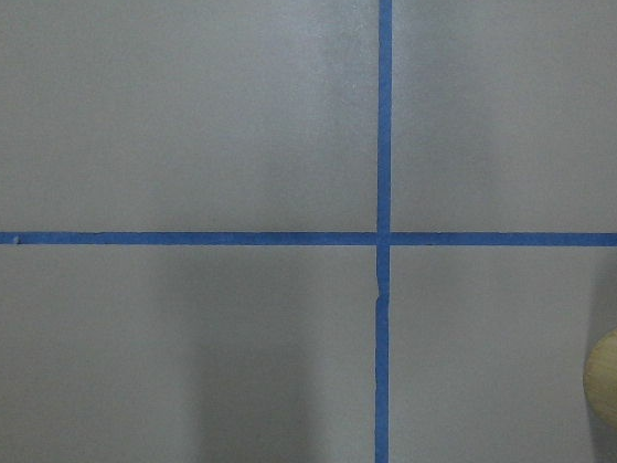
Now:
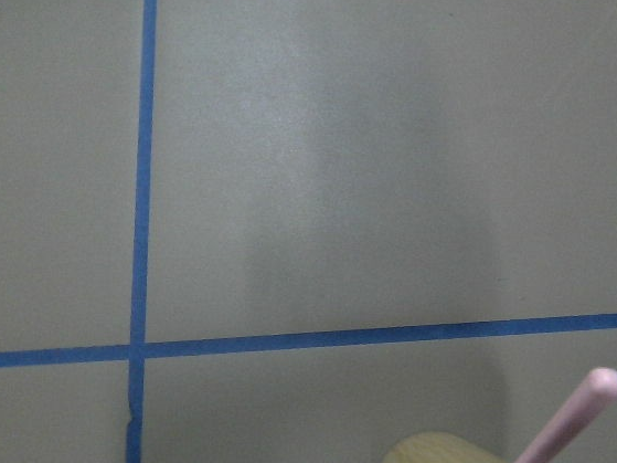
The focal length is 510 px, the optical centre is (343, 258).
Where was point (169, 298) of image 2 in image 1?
[411, 194]
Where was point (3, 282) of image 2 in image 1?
[265, 171]
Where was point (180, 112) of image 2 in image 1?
[420, 18]
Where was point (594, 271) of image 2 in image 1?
out of view
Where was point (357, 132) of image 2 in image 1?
[589, 45]
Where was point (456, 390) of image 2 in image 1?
out of view
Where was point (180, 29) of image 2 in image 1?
out of view
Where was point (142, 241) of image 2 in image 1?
[387, 141]
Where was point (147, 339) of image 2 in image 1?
[392, 230]
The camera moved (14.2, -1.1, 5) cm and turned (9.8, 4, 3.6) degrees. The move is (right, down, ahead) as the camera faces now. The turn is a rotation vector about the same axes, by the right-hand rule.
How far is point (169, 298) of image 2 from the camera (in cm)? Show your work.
Same point in image 1: (411, 194)
Lens distortion: small
With the camera's turn undone = (411, 194) rotated by (-9.8, -4, -3.6) degrees = (373, 279)
Shift in x = 373 - 169 = 204 px
Pixels from centre = 373 - 343 = 30 px
Depth = (focal length * move right - pixels from centre * move ahead) / shift = (510 * 14.2 - 30 * 5) / 204 = (7242 - 150) / 204 = 7092 / 204 = 34.8 cm
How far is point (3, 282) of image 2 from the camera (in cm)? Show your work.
Same point in image 1: (265, 171)
Lens distortion: small
With the camera's turn undone = (265, 171) rotated by (-9.8, -4, -3.6) degrees = (227, 265)
Shift in x = 227 - 3 = 224 px
Pixels from centre = 227 - 343 = -116 px
Depth = (focal length * move right - pixels from centre * move ahead) / shift = (510 * 14.2 - (-116) * 5) / 224 = (7242 - (-580)) / 224 = 7822 / 224 = 34.9 cm
